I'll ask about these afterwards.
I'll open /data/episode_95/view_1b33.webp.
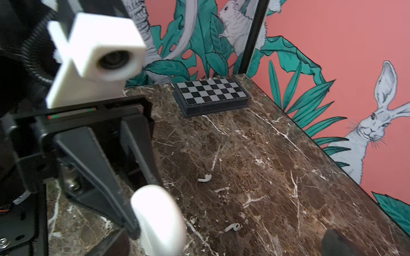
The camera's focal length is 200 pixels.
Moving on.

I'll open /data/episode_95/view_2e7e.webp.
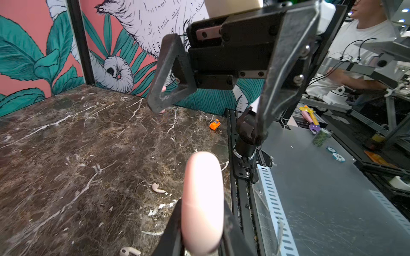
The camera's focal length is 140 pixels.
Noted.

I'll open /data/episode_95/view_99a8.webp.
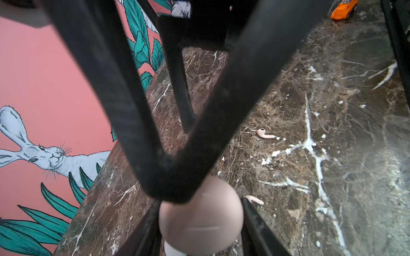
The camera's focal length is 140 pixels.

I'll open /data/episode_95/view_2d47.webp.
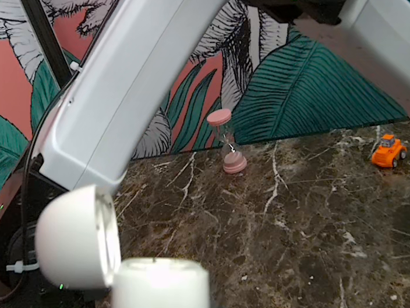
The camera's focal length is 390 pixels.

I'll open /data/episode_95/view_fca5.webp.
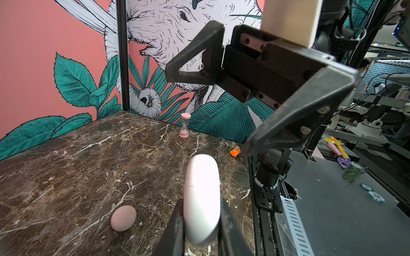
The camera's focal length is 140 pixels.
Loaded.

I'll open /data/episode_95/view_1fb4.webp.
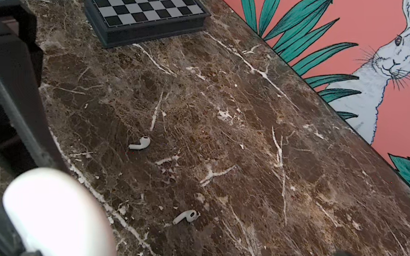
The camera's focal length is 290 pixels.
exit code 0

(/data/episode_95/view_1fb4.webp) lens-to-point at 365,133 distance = 25.3 inches.
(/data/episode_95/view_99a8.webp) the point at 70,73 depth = 18.7 inches.
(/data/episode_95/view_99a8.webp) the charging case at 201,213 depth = 2.8 inches.
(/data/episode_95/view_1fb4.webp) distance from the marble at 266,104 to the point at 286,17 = 9.3 inches.
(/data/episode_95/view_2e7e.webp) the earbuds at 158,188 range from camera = 13.6 inches.
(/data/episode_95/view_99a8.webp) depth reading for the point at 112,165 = 19.2 inches.
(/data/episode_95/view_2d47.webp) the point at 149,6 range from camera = 8.8 inches.
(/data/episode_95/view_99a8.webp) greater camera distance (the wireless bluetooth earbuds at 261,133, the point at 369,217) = The wireless bluetooth earbuds at 261,133.
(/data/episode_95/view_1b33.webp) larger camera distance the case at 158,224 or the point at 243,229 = The point at 243,229.
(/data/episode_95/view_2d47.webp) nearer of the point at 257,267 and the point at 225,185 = The point at 257,267.
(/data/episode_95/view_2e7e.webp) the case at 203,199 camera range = 2.5 inches.
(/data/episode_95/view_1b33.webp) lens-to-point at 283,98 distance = 29.7 inches.
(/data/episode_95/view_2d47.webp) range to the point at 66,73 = 36.9 inches.
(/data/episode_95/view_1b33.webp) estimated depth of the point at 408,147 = 17.7 inches.
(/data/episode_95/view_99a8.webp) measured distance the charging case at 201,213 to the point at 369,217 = 9.3 inches.
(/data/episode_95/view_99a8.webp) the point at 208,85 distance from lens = 17.5 inches.
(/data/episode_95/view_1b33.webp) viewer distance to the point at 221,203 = 17.3 inches.
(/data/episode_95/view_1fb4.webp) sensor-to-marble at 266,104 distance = 22.8 inches.
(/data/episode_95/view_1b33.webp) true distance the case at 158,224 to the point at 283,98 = 29.0 inches.
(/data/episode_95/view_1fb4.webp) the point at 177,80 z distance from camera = 21.2 inches.
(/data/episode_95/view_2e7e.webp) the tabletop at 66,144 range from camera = 15.6 inches.
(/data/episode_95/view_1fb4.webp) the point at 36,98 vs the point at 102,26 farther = The point at 102,26.
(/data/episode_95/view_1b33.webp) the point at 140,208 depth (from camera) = 5.1 inches.
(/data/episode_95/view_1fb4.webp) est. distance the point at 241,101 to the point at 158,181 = 9.2 inches.
